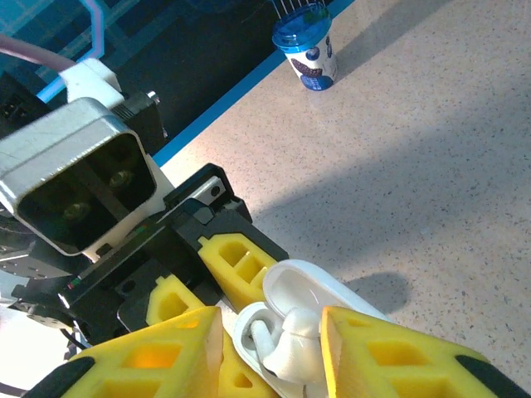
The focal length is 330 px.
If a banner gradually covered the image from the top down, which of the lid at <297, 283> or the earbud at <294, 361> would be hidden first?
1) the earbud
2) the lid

2) the lid

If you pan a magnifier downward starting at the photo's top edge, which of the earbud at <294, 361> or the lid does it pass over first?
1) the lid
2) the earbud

1) the lid

